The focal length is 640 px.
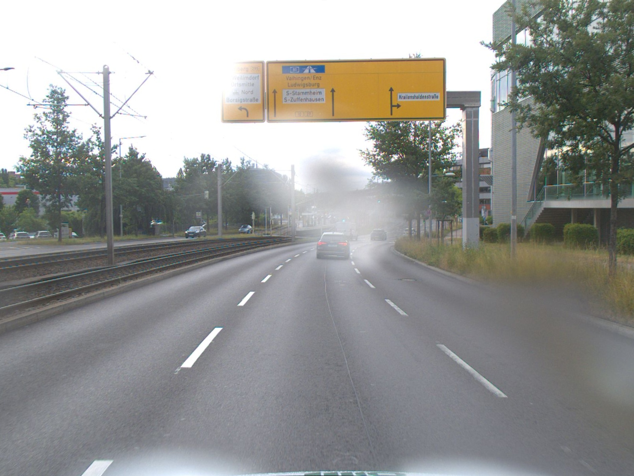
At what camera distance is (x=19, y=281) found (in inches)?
698

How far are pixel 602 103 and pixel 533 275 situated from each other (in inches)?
170

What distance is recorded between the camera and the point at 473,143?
28653 millimetres

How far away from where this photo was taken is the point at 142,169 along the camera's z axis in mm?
77395

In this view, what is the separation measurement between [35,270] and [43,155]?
3996cm

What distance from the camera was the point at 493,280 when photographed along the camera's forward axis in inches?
730

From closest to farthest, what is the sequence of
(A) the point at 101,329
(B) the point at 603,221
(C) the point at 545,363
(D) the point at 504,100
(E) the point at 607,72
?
(C) the point at 545,363 < (A) the point at 101,329 < (E) the point at 607,72 < (D) the point at 504,100 < (B) the point at 603,221

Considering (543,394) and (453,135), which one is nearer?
(543,394)

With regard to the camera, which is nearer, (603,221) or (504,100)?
(504,100)

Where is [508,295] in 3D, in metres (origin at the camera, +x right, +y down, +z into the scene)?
(4.85, 1.40, 16.20)

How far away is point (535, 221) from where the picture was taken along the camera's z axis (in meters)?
42.8

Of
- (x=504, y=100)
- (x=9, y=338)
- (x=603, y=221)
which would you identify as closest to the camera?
(x=9, y=338)

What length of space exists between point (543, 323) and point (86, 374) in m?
8.01

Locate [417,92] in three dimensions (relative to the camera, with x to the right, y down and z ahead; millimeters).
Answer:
(4490, -6164, 28368)

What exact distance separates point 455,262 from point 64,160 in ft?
140

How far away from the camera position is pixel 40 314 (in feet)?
34.3

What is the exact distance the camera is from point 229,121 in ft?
94.1

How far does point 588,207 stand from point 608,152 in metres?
33.8

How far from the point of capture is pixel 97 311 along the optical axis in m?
11.7

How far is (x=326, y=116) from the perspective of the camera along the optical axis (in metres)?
28.5

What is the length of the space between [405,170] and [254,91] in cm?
2392

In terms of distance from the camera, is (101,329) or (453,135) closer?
(101,329)

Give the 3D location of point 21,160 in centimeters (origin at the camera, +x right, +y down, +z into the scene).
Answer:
(-2640, -664, 5728)
